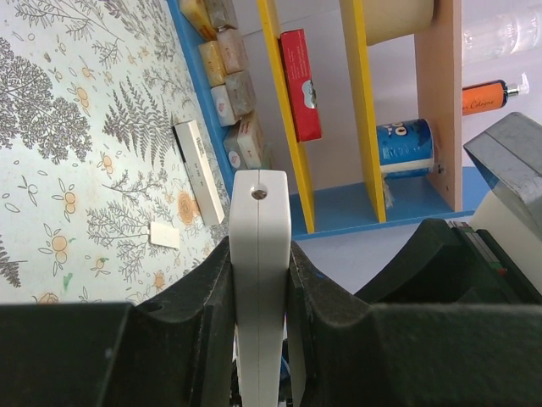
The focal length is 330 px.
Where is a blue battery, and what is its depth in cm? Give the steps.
Location: (405, 142)
Edges: (403, 122), (409, 176)
Size in the image = √((409 − 403)² + (176 − 122)²) = 54 px
Actual size ≈ 10.0 cm
Distance = focal length × actual size / size in the image = 330 × 10.0 / 54 = 61.1 cm
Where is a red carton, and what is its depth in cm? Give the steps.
Location: (296, 63)
Edges: (290, 32), (310, 140)
Size in the image = √((310 − 290)² + (140 − 32)²) = 110 px
Actual size ≈ 18.1 cm
Distance = focal length × actual size / size in the image = 330 × 18.1 / 110 = 54.3 cm
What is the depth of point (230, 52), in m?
0.579
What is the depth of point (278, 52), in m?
0.532
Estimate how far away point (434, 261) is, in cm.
16.1
